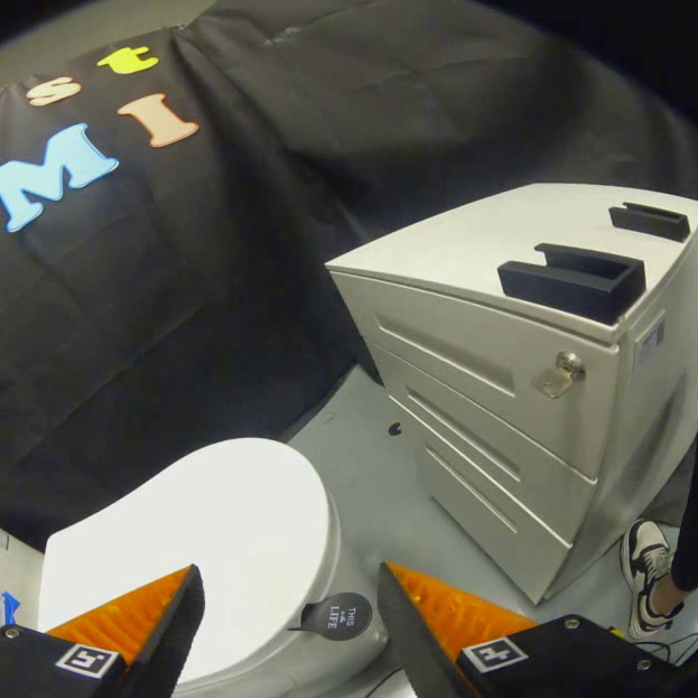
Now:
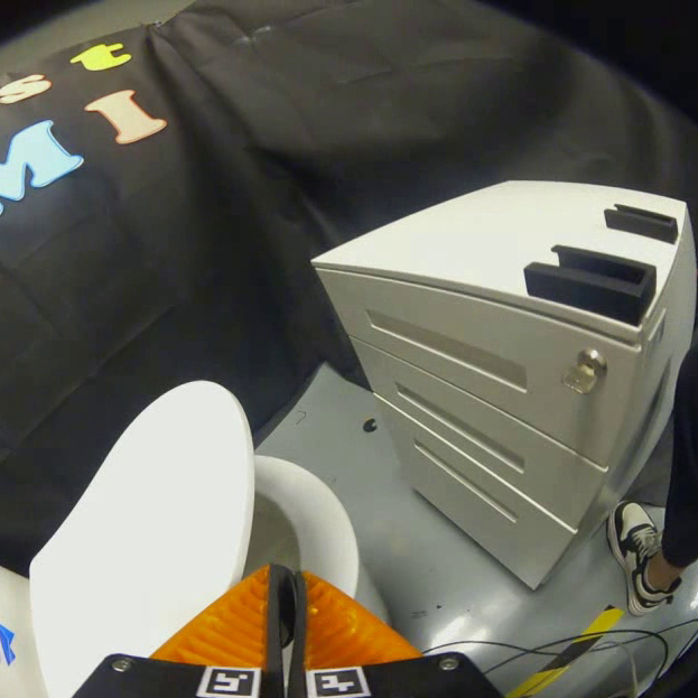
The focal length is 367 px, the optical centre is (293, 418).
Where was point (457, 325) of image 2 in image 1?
[448, 327]
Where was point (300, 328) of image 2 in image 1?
[334, 330]
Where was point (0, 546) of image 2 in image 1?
[25, 523]
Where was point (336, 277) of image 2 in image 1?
[346, 279]
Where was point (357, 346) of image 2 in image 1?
[372, 349]
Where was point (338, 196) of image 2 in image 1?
[370, 199]
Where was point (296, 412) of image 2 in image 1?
[324, 413]
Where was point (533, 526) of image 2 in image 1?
[532, 538]
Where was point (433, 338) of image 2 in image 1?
[431, 341]
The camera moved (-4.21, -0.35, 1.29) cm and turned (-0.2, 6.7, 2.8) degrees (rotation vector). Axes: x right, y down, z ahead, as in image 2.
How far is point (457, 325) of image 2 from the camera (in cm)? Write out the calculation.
Same point in image 1: (448, 327)
Lens distortion: too large to triangulate
Depth: about 25.6 cm
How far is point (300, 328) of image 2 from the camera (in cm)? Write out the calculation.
Same point in image 1: (334, 330)
Lens distortion: too large to triangulate
Depth: about 123.4 cm
